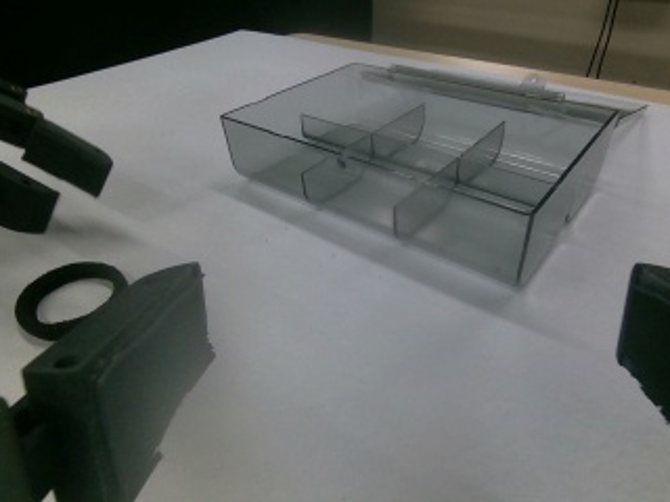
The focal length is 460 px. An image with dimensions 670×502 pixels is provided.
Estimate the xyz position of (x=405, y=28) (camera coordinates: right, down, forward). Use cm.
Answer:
(24.8, -78.4, 157.8)

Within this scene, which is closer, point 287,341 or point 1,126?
point 287,341

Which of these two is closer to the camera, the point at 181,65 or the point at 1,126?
the point at 1,126

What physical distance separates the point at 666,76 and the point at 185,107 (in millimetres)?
1340

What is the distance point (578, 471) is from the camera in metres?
0.129

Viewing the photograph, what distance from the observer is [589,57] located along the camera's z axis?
126.0 cm

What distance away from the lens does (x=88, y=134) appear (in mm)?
374

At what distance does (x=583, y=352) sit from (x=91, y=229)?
0.829ft

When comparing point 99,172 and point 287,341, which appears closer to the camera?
point 287,341

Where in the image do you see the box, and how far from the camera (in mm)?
[377, 224], 223 mm

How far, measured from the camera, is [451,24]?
1.469 m

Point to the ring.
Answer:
[74,272]

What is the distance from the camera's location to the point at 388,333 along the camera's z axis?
0.589ft

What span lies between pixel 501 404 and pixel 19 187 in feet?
0.652

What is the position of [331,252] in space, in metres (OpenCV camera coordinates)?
(-0.001, 0.001, 0.225)

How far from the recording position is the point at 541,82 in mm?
373

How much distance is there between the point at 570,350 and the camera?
6.44 inches

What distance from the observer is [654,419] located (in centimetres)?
13.9

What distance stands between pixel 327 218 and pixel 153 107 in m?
0.252
